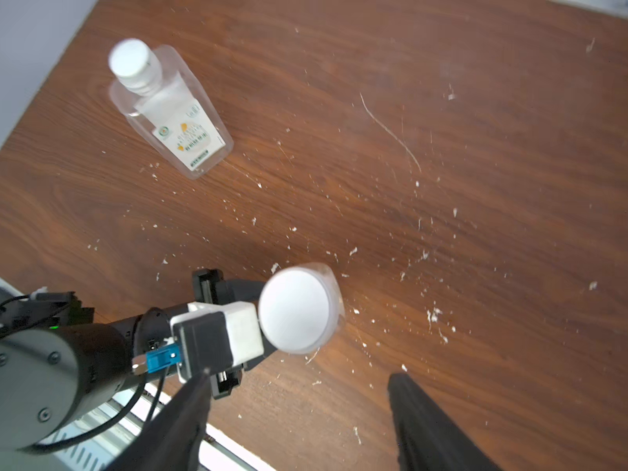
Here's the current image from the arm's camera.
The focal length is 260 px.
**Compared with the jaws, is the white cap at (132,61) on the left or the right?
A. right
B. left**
B. left

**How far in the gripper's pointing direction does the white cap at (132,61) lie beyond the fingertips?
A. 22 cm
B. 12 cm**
A. 22 cm

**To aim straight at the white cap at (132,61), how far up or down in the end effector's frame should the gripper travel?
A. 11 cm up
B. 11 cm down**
A. 11 cm up

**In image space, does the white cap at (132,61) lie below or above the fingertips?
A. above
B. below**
A. above

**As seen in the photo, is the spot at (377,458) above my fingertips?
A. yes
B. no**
B. no

